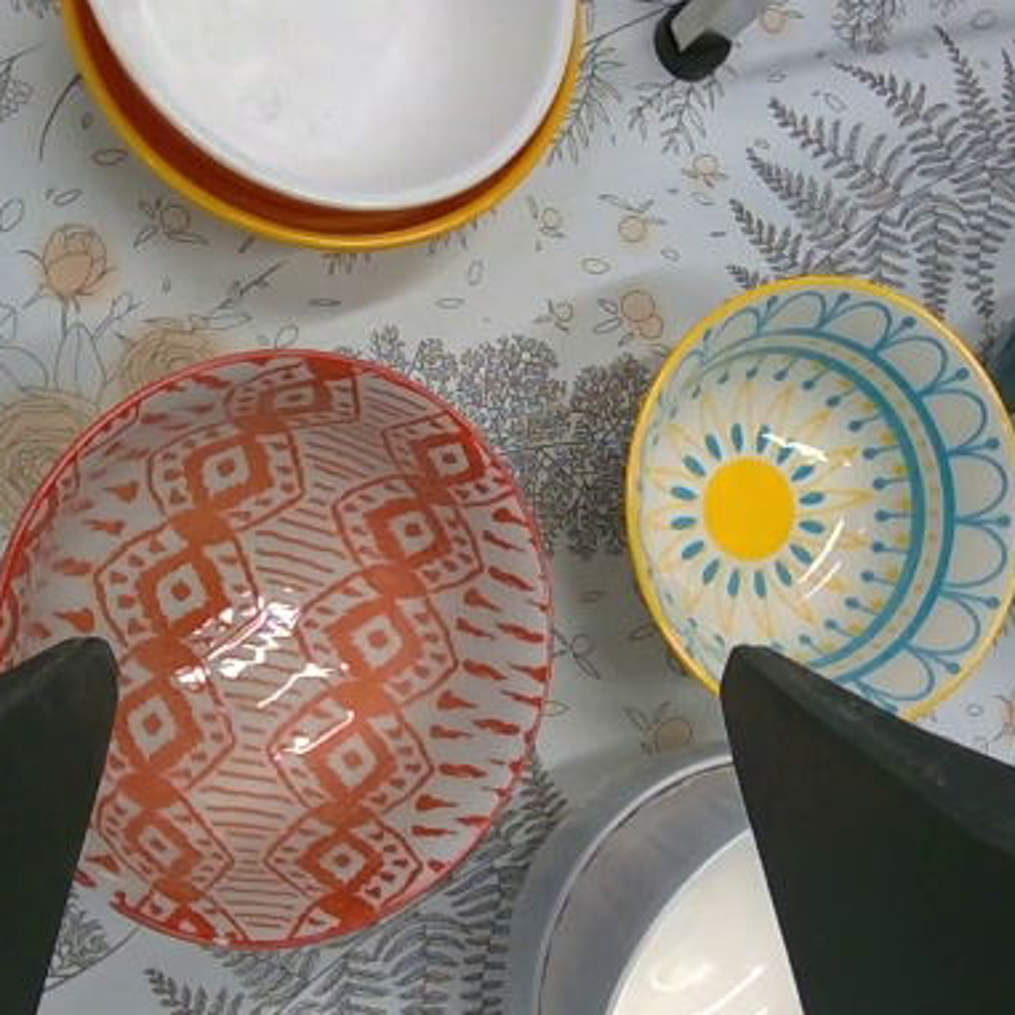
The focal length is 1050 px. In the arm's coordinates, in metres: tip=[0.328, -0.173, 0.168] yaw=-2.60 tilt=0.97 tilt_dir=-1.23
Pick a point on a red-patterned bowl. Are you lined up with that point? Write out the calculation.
Red-patterned bowl: at (302, 555)
Spot straight below the gripper: (299, 643)
Offset right in the image ≈ 0.000 m
Offset up in the image ≈ 0.021 m
Image right, in the arm's axes = (cos(yaw), sin(yaw)) = (cos(-2.60), sin(-2.60)) = (-0.857, -0.516)
Image up, in the arm's axes = (-sin(yaw), cos(yaw)) = (0.516, -0.857)
Move = offset right · image right + offset up · image up = 0.000 · (-0.857, -0.516) + 0.021 · (0.516, -0.857) = (0.011, -0.018) m
Target = tip + move = (0.328, -0.173) + (0.011, -0.018) = (0.339, -0.191) m
Distance to move = √(0.011² + (-0.018)²) = 0.021 m
Lined up (within 0.02 m)? 0.021 ≥ 0.02, so no
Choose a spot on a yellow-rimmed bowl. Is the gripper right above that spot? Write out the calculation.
Yellow-rimmed bowl: at (291, 222)
Spot straight below the gripper: (299, 643)
Offset right in the image ≈ -0.005 m
Offset up in the image ≈ 0.099 m
Image right, in the arm's axes = (cos(yaw), sin(yaw)) = (cos(-2.60), sin(-2.60)) = (-0.857, -0.516)
Image up, in the arm's axes = (-sin(yaw), cos(yaw)) = (0.516, -0.857)
Move = offset right · image right + offset up · image up = -0.005 · (-0.857, -0.516) + 0.099 · (0.516, -0.857) = (0.055, -0.082) m
Target = tip + move = (0.328, -0.173) + (0.055, -0.082) = (0.383, -0.255) m
Distance to move = √(0.055² + (-0.082)²) = 0.099 m
Lined up (within 0.02 m)? 0.099 ≥ 0.02, so no
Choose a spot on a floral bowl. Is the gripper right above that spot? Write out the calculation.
Floral bowl: at (824, 475)
Spot straight below the gripper: (299, 643)
Offset right in the image ≈ 0.165 m
Offset up in the image ≈ 0.050 m
Image right, in the arm's axes = (cos(yaw), sin(yaw)) = (cos(-2.60), sin(-2.60)) = (-0.857, -0.516)
Image up, in the arm's axes = (-sin(yaw), cos(yaw)) = (0.516, -0.857)
Move = offset right · image right + offset up · image up = 0.165 · (-0.857, -0.516) + 0.050 · (0.516, -0.857) = (-0.116, -0.128) m
Target = tip + move = (0.328, -0.173) + (-0.116, -0.128) = (0.212, -0.301) m
Distance to move = √((-0.116)² + (-0.128)²) = 0.173 m
Lined up (within 0.02 m)? 0.173 ≥ 0.02, so no
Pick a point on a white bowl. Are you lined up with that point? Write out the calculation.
White bowl: at (360, 49)
Spot straight below the gripper: (299, 643)
Offset right in the image ≈ 0.016 m
Offset up in the image ≈ 0.157 m
Image right, in the arm's axes = (cos(yaw), sin(yaw)) = (cos(-2.60), sin(-2.60)) = (-0.857, -0.516)
Image up, in the arm's axes = (-sin(yaw), cos(yaw)) = (0.516, -0.857)
Move = offset right · image right + offset up · image up = 0.016 · (-0.857, -0.516) + 0.157 · (0.516, -0.857) = (0.067, -0.143) m
Target = tip + move = (0.328, -0.173) + (0.067, -0.143) = (0.395, -0.316) m
Distance to move = √(0.067² + (-0.143)²) = 0.158 m
Lined up (within 0.02 m)? 0.158 ≥ 0.02, so no
